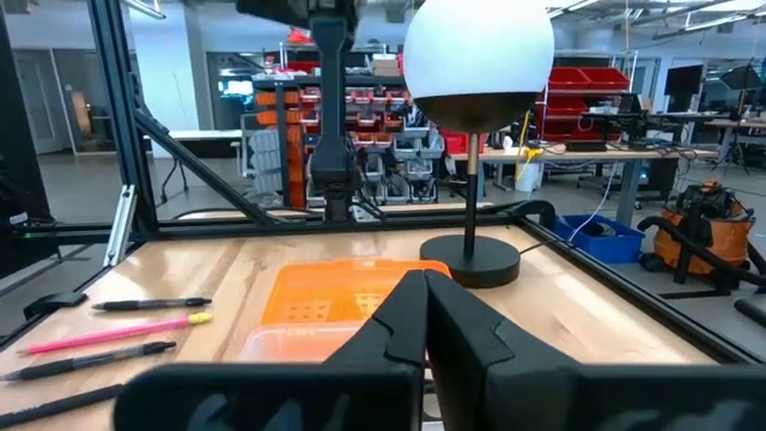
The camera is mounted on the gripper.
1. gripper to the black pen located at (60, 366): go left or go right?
left
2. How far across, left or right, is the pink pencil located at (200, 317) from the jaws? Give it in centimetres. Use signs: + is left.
22.3
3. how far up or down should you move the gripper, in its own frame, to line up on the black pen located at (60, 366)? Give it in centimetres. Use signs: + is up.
-20.1
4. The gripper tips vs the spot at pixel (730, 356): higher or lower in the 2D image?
Higher.
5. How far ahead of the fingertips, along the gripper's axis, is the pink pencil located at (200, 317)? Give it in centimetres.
27.9
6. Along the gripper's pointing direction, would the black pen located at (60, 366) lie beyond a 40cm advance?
No.
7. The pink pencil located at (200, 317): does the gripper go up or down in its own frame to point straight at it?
down
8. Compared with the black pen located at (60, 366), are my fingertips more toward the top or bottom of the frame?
Top.
